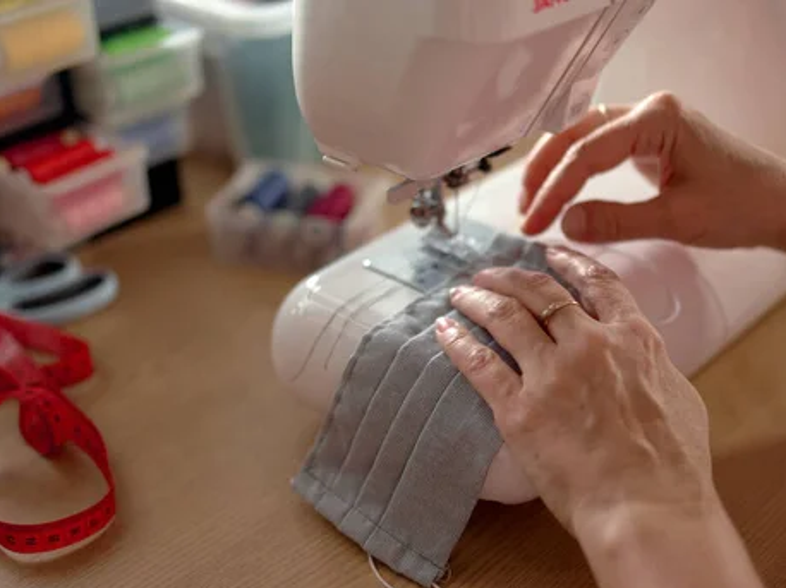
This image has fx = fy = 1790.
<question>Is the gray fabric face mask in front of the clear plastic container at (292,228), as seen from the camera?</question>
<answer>Yes.</answer>
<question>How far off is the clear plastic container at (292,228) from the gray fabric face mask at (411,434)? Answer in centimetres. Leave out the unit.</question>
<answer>25.5</answer>
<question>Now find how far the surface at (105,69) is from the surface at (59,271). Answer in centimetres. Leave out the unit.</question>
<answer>11.9</answer>
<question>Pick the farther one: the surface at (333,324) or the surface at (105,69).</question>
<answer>surface at (105,69)</answer>
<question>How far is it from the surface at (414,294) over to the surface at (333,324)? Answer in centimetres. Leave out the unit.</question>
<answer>4.1</answer>
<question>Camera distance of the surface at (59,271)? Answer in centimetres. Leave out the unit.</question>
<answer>101.3</answer>
